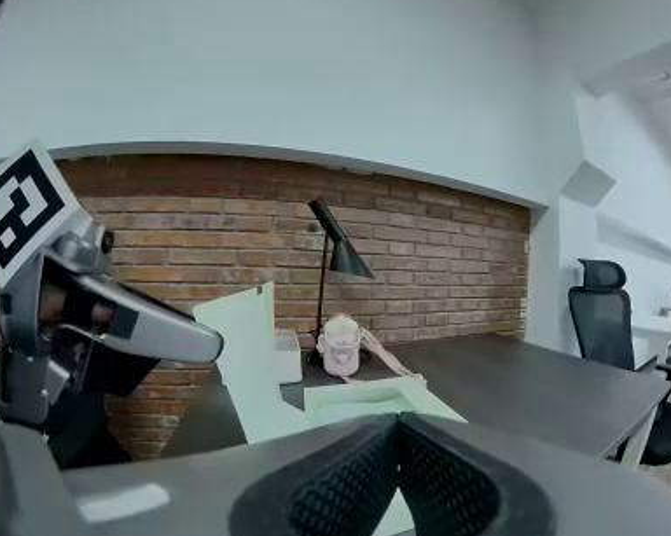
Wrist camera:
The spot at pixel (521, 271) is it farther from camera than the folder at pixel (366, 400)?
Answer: Yep
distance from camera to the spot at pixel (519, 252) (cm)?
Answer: 118.2 cm
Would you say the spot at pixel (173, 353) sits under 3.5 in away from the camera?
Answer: Nope
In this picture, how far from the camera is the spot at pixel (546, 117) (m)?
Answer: 1.045 m
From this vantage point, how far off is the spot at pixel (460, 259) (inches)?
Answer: 43.5 in
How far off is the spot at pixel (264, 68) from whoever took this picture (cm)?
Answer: 82.3 cm
